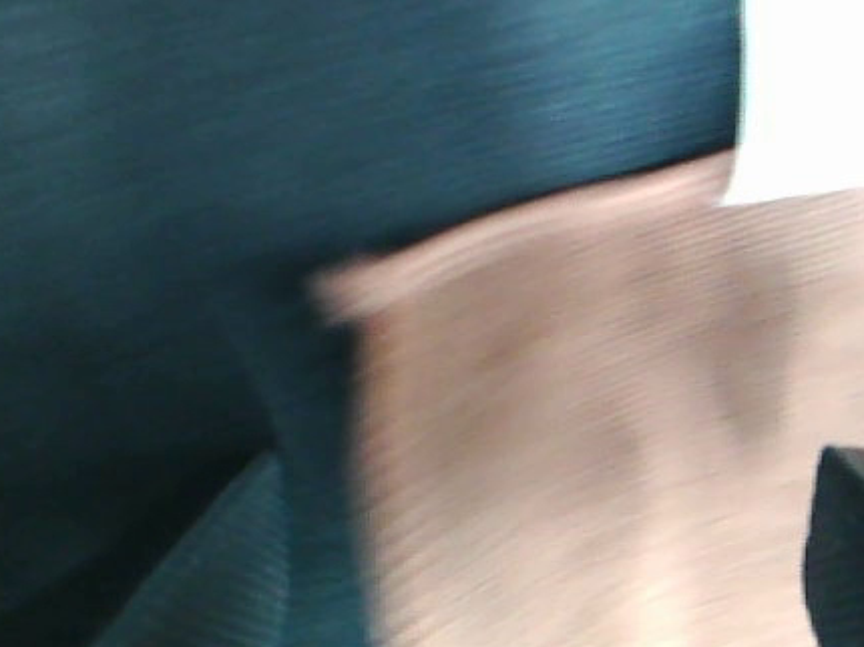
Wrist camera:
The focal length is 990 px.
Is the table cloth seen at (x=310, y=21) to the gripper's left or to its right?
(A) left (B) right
A
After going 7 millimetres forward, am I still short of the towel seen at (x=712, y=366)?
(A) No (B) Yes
B
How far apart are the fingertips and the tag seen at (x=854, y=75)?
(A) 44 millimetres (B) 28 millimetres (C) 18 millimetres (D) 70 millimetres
D
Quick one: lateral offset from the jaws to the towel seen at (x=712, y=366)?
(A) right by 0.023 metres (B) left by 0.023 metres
A
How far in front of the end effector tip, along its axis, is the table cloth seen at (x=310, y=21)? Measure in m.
0.010 metres
